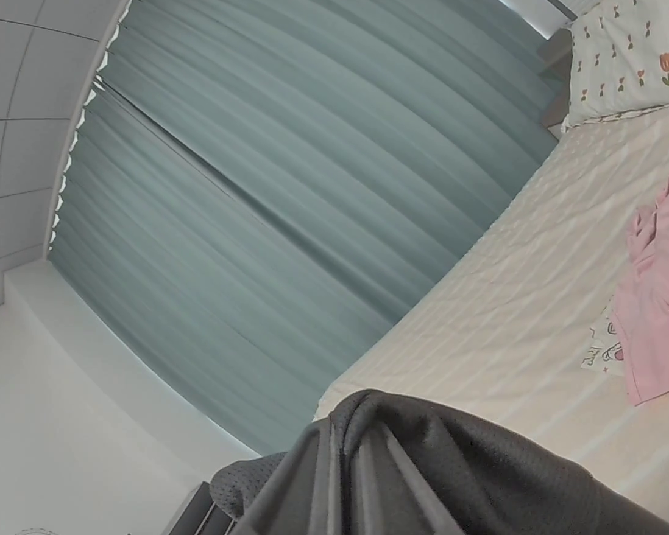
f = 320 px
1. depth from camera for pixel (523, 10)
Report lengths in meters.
approx. 1.034 meters
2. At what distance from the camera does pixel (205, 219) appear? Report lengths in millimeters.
approx. 1814 millimeters
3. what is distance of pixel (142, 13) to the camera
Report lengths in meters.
approx. 1.471 meters
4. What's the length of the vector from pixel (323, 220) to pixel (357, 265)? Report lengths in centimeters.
approx. 29.6 centimeters
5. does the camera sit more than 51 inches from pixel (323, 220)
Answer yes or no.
yes
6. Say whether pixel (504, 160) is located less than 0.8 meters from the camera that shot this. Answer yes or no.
no
